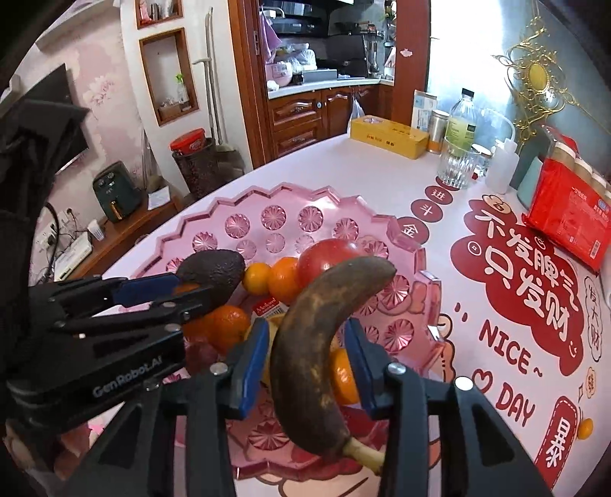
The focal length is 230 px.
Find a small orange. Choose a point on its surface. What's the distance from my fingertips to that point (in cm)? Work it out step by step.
Where the fingertips would meet: pixel (308, 327), depth ≈ 12.9 cm
Small orange: pixel (257, 273), depth ≈ 22.8 cm
Forward = object depth - fingertip depth = 22.8 - 12.9 = 9.9 cm
Right of the fingertips ≈ -4.9 cm
Down from the fingertips ≈ -2.6 cm
Distance = √(forward² + right² + down²) = √(9.9² + (-4.9)² + (-2.6)²) = 11.3 cm
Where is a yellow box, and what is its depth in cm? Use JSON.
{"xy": [400, 138], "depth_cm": 44.5}
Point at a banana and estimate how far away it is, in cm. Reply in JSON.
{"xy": [308, 413], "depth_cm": 10.1}
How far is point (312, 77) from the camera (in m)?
1.17
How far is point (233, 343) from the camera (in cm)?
18.0
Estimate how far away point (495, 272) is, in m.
0.25
